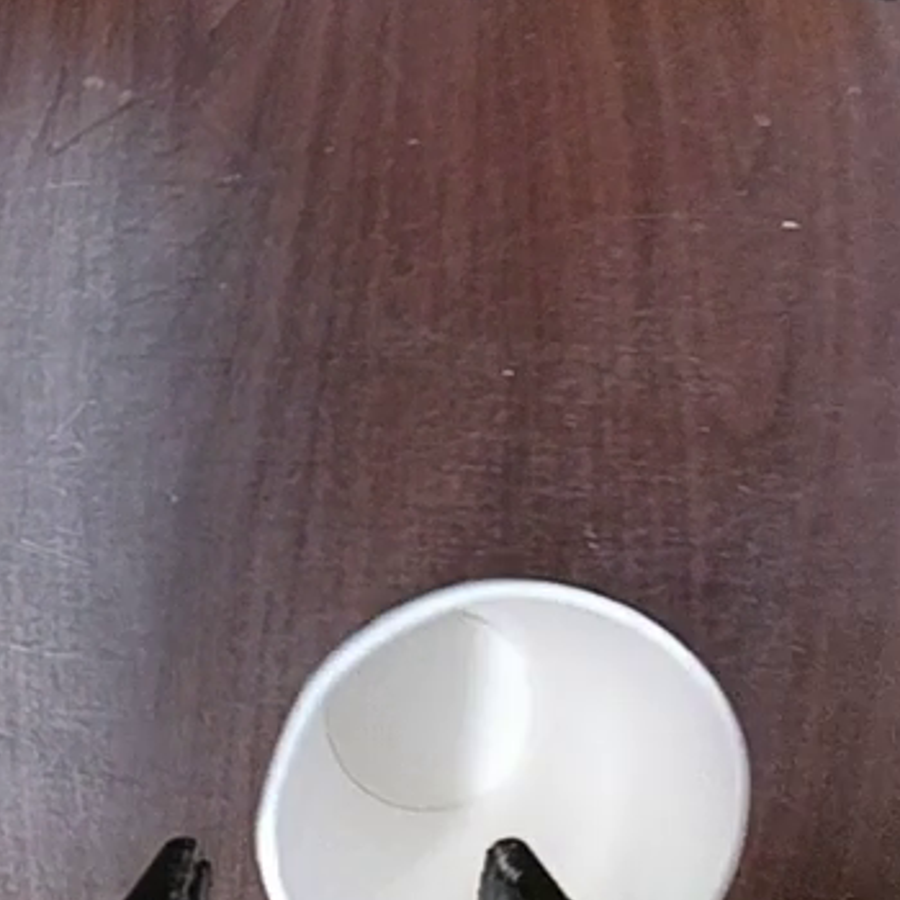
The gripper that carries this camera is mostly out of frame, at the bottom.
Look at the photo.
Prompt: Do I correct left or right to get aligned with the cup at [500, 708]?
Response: right

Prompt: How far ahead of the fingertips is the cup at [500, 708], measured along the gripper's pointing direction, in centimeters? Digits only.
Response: 8.3

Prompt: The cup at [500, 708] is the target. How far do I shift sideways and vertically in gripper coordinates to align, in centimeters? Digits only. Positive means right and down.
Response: (3.6, 4.8)

